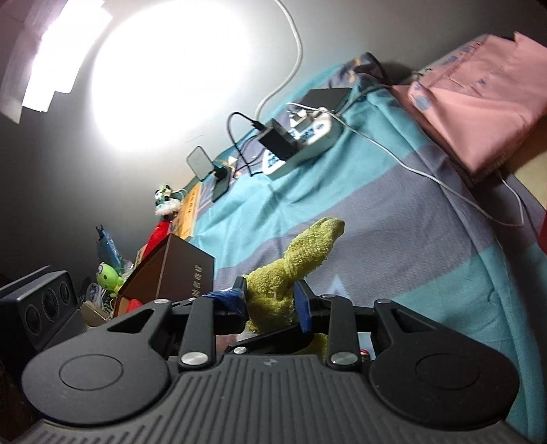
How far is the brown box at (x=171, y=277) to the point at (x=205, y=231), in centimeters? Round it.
Roughly 20 cm.
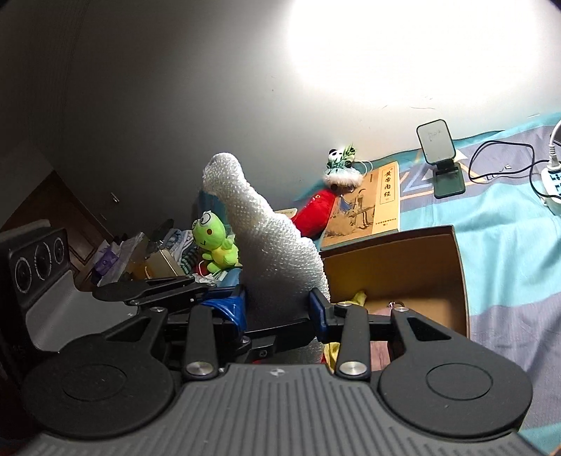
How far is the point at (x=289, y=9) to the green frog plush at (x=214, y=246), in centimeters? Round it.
Roughly 67 cm.
